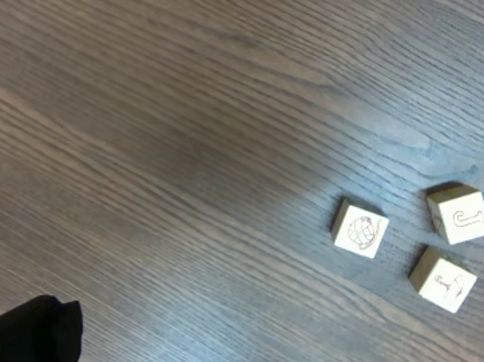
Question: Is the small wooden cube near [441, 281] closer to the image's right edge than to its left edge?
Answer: Yes.

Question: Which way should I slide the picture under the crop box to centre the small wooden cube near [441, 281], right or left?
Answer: Left.

